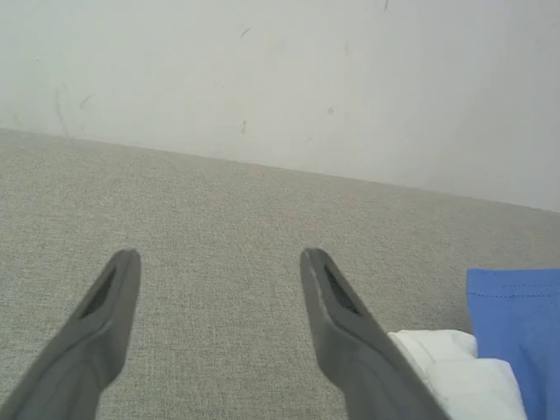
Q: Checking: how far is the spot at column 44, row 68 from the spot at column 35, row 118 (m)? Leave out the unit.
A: 0.076
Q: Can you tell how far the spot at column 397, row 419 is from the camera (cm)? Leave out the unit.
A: 6.4
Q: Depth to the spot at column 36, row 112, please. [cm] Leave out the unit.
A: 53.5
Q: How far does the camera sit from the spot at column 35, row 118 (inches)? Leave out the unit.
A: 21.2
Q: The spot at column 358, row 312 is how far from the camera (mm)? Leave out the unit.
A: 87
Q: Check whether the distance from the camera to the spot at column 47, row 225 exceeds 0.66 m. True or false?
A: false
